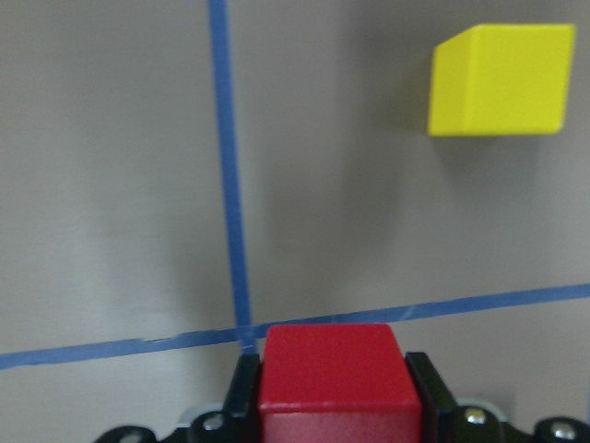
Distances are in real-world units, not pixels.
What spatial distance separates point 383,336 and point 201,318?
150 mm

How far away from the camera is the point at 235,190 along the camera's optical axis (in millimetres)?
257

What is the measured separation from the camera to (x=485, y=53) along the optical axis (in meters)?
0.208

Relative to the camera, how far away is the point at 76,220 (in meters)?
0.252

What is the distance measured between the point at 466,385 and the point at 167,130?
0.259 metres

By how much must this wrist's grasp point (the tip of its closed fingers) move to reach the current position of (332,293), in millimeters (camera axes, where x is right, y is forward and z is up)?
(10, 114, 12)

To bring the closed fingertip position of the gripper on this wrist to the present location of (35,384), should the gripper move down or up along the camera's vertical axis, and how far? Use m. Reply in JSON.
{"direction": "down", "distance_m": 0.045}

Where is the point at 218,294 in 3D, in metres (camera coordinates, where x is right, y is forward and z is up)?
(-0.051, 0.268, -0.047)

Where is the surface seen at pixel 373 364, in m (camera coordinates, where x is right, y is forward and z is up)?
(0.024, 0.139, -0.047)

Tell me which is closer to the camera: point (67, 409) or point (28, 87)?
point (28, 87)

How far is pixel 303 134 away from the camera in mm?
253

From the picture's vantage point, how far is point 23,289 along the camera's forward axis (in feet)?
0.842

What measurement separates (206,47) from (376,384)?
0.199 m

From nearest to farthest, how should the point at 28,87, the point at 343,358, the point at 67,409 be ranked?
1. the point at 343,358
2. the point at 28,87
3. the point at 67,409

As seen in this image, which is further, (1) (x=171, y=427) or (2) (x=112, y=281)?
(1) (x=171, y=427)

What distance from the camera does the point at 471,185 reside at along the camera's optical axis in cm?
26.9

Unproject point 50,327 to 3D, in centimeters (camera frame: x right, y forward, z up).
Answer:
(-15.4, 26.2, -6.6)

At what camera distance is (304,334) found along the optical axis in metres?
0.158

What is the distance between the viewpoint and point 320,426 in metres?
0.122

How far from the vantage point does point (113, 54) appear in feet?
0.777

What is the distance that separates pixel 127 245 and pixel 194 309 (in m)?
0.057

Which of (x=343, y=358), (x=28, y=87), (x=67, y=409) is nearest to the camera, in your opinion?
(x=343, y=358)

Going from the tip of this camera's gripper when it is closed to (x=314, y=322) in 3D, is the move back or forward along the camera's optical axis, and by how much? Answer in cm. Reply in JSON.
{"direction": "forward", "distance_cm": 11.7}

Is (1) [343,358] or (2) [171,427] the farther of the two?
(2) [171,427]

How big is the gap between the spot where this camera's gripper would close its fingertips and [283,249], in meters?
0.115

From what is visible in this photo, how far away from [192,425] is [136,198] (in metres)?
0.171

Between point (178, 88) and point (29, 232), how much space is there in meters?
0.122
